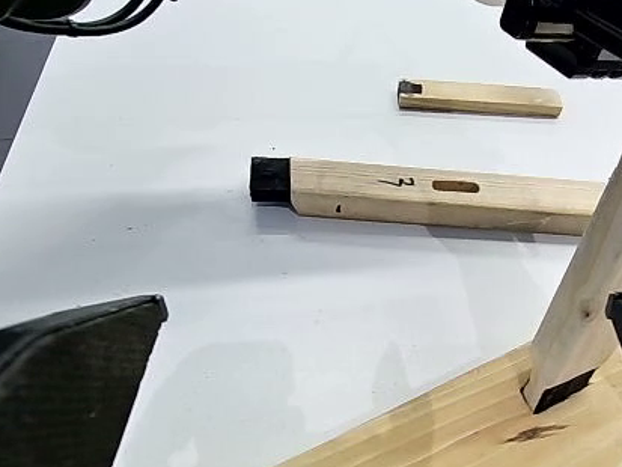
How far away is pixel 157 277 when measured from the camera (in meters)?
0.282

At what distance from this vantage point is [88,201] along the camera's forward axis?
0.321m

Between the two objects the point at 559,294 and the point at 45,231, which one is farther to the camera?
the point at 45,231

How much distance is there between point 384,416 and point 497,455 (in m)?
0.052

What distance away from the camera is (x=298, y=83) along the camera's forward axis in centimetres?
40.5

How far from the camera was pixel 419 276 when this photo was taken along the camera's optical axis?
0.276m

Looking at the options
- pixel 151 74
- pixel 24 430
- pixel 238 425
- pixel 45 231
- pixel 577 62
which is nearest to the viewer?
pixel 24 430

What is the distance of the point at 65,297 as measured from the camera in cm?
27.5

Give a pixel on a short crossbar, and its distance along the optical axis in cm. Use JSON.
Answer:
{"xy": [479, 97], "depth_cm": 37.1}

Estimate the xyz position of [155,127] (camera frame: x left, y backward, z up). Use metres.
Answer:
(0.112, -0.367, 0.076)

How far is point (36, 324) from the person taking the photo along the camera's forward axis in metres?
0.072

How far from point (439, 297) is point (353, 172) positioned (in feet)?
0.331

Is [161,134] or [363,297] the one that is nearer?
[363,297]

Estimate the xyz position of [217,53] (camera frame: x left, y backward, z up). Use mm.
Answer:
(78, -430, 153)

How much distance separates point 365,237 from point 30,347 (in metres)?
0.243

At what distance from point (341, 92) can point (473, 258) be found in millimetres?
191

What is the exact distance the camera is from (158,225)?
12.10 inches

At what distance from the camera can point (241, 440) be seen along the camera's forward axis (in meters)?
0.219

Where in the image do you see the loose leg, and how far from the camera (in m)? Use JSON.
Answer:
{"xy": [428, 193], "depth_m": 0.293}
